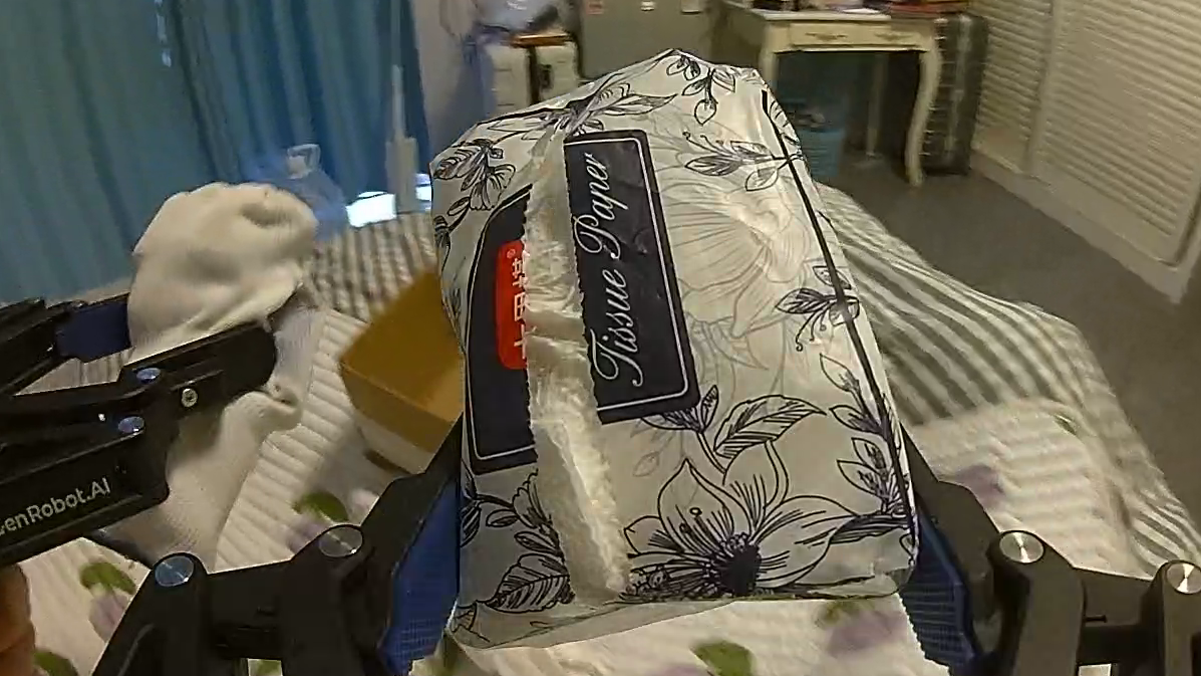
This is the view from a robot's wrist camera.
the floral tissue pack distance from lens (cm):
8
grip width for the floral tissue pack (cm):
6
